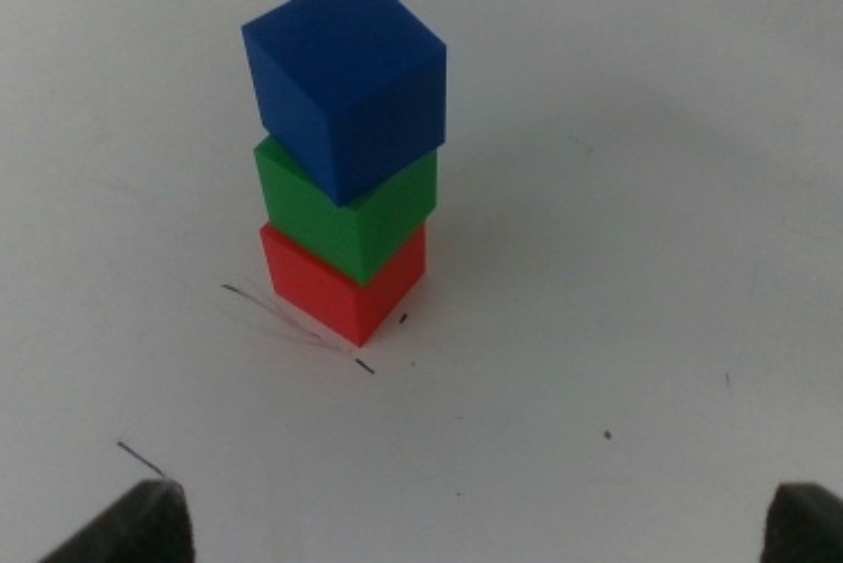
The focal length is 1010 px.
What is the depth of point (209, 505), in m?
0.41
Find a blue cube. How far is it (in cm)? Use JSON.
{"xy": [346, 54], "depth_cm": 33.3}
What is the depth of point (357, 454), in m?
0.42
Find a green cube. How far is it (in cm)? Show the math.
Location: (350, 234)
Opposite edges: (264, 205), (423, 221)
Size in pixels = √((423 - 264)² + (221 - 205)²) = 160 px
Actual size ≈ 6.3 cm
Distance from the camera = focal length × actual size / size in pixels = 1010 × 6.3 / 160 = 39.8 cm
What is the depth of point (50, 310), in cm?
46.1
